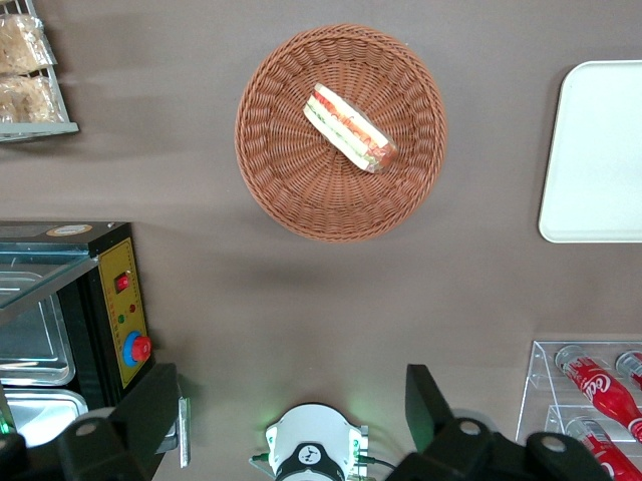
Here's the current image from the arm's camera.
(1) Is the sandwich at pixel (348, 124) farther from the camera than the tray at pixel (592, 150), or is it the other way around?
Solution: It would be the tray.
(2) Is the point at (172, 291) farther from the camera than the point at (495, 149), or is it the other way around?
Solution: It would be the point at (172, 291).
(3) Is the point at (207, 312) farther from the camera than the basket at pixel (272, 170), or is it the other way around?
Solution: It would be the point at (207, 312).
